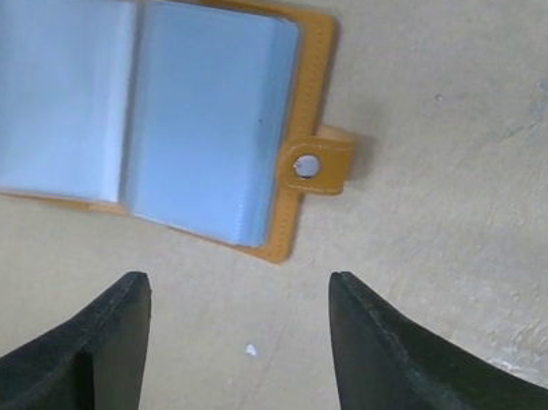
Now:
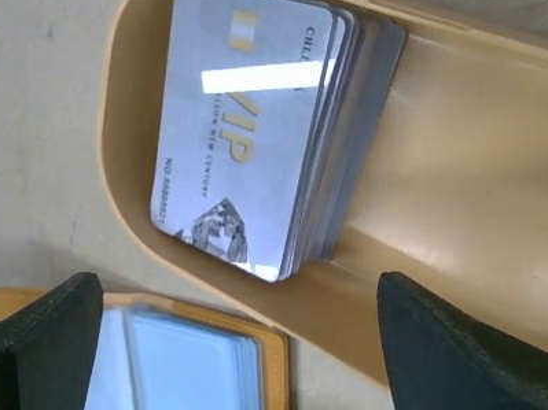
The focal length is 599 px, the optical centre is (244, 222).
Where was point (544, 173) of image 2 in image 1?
out of view
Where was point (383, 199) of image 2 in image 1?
out of view
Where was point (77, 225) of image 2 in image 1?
out of view
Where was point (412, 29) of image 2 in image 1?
out of view
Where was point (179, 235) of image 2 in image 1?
out of view
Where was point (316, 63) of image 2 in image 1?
out of view
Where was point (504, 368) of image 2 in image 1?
on the gripper
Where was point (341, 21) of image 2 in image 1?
out of view
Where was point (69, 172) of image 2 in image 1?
out of view
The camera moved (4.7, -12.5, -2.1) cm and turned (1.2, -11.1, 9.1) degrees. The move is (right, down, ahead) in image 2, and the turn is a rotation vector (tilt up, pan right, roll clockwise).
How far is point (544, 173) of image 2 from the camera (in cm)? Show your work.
Match in image 1: out of view, so can't triangulate
Depth ≈ 17.2 cm
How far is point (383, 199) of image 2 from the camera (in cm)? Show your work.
Match in image 1: out of view, so can't triangulate
Depth ≈ 20.2 cm
